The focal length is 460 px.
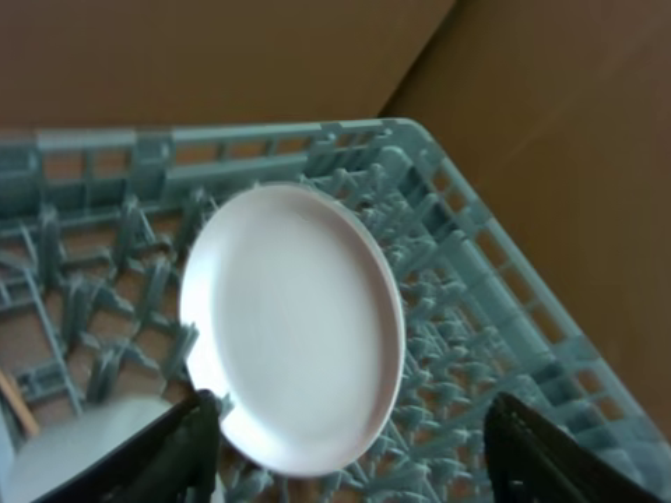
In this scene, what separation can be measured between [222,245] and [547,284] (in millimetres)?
395

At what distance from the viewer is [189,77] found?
18.67 inches

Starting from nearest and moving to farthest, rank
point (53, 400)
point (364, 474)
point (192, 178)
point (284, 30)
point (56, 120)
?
1. point (53, 400)
2. point (364, 474)
3. point (192, 178)
4. point (56, 120)
5. point (284, 30)

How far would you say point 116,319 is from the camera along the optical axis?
0.370m

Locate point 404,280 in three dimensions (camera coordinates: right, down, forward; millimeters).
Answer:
(81, 33, 529)

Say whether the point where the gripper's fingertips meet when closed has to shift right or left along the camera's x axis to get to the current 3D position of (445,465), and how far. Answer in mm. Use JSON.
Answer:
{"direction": "right", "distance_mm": 93}

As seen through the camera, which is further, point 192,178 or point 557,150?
point 557,150

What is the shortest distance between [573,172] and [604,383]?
0.746 ft

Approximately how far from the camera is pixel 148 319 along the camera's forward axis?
0.372 metres

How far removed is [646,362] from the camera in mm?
476

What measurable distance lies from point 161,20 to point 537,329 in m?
0.480

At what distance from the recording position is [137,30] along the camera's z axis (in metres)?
0.405

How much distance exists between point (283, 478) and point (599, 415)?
1.047 feet

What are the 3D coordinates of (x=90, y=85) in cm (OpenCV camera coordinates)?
(-23.0, -15.6, 43.0)

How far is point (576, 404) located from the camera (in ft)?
1.481

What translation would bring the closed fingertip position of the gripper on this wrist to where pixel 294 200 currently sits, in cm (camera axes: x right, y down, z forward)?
(-3.8, -7.8, 29.1)

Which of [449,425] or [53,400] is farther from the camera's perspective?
[449,425]

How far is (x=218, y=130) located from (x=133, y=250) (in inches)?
5.03

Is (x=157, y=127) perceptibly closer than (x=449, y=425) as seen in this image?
No

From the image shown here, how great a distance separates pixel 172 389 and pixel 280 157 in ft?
0.782

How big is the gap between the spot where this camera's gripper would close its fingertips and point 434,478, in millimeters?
348

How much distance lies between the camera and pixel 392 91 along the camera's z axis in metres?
0.657

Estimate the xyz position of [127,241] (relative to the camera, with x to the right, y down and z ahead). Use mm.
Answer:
(-169, -9, 374)

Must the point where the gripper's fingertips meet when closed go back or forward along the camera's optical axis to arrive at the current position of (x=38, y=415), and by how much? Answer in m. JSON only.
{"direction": "forward", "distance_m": 0.216}

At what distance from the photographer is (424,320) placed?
0.502m

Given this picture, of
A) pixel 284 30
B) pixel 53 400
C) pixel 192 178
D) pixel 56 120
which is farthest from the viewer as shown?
pixel 284 30

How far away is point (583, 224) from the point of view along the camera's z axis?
499 millimetres
